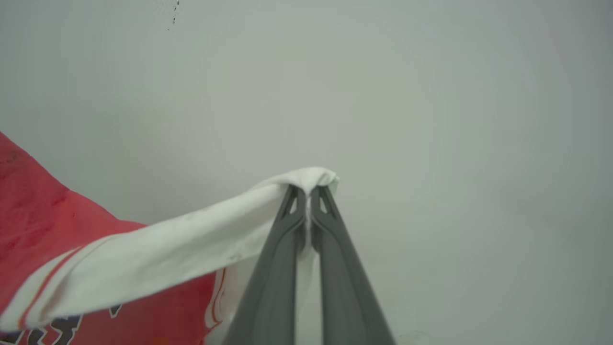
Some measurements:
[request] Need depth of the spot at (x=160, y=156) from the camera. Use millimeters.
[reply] It's about 454 millimeters away.
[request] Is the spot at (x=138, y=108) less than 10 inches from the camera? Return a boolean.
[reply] False
